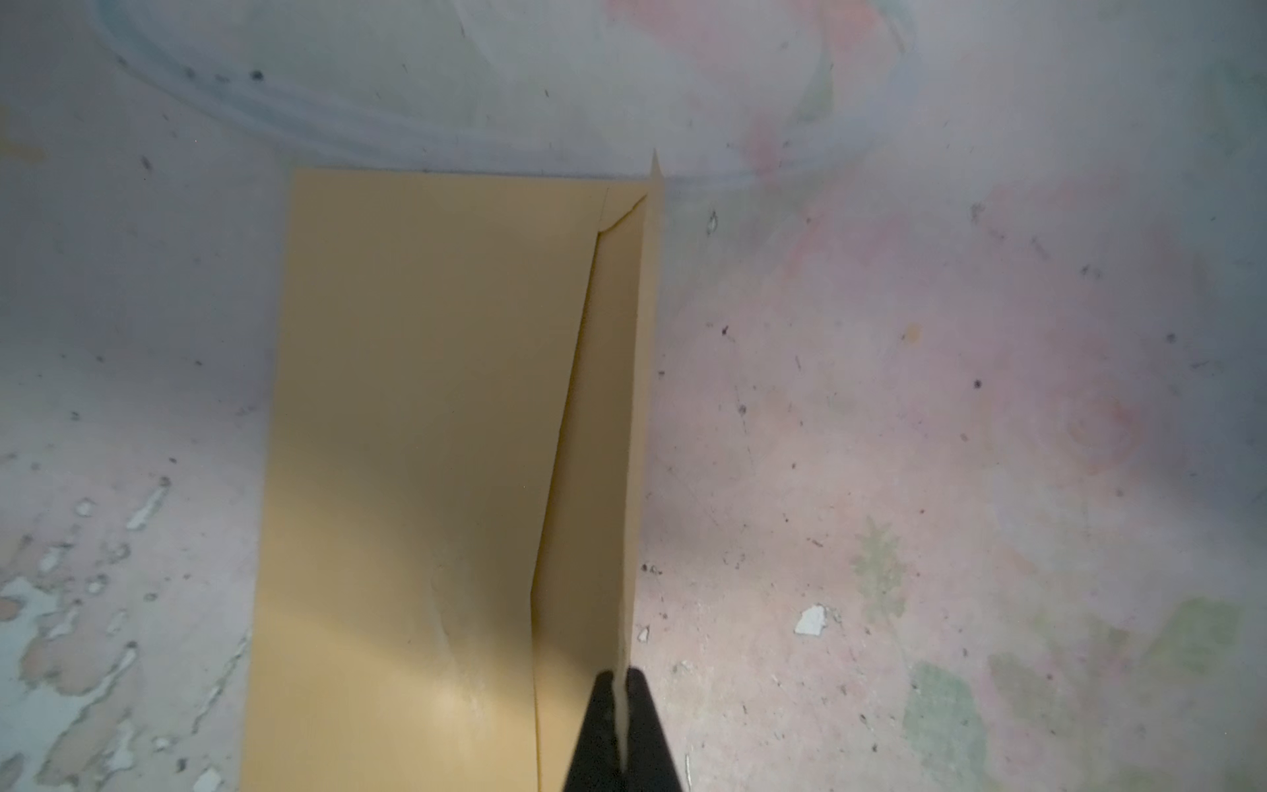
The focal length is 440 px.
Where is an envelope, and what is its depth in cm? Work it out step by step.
Position in the image: (468, 323)
Edges: (267, 463), (642, 490)
Apparent size = √((642 - 267)² + (490 - 463)²) = 376 px
True size ≈ 11.6 cm
Distance from the camera = focal length · true size / apparent size = 440 · 11.6 / 376 = 13.6 cm
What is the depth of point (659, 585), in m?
0.15
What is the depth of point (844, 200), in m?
0.17
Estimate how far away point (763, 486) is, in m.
0.16
